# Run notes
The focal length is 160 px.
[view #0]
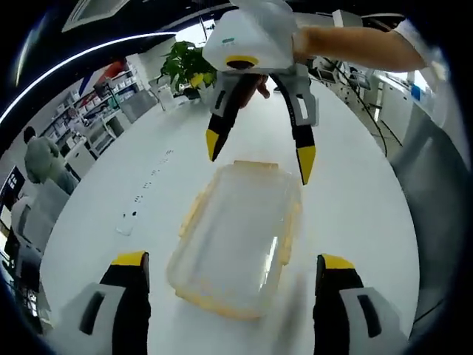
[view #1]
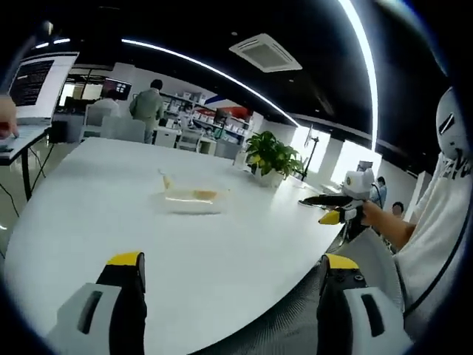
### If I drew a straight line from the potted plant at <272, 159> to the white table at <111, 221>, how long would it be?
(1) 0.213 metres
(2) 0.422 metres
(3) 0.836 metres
(3)

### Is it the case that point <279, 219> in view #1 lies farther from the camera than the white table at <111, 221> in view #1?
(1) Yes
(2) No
(1)

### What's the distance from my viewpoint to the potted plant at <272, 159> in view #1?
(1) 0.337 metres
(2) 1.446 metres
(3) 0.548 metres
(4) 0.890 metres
(4)

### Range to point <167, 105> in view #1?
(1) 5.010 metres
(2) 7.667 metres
(1)

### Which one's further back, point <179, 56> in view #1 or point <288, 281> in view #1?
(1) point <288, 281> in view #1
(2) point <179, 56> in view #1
(2)

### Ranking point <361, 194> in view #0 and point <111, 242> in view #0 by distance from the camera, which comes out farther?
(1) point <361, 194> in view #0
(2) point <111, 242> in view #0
(2)

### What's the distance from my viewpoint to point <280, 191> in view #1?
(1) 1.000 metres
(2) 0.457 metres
(1)

